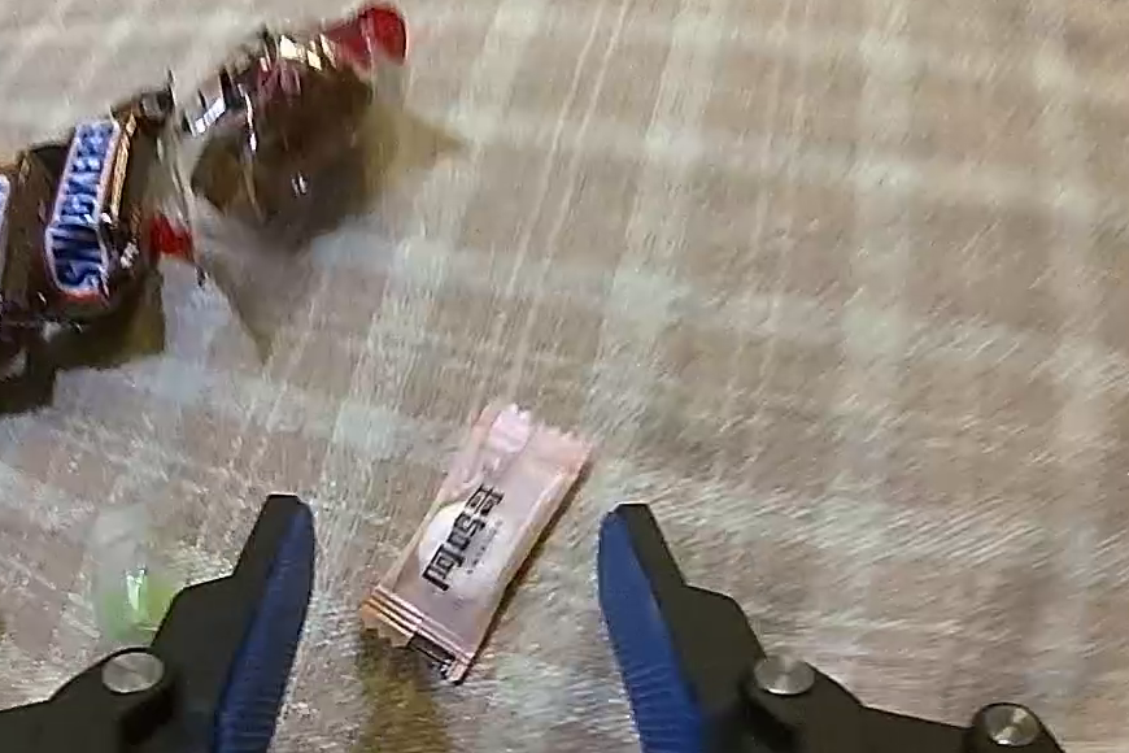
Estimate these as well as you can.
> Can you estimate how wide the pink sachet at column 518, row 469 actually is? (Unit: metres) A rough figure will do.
0.02
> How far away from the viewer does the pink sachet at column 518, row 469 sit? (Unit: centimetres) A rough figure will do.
14
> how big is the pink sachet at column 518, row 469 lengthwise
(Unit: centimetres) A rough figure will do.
5
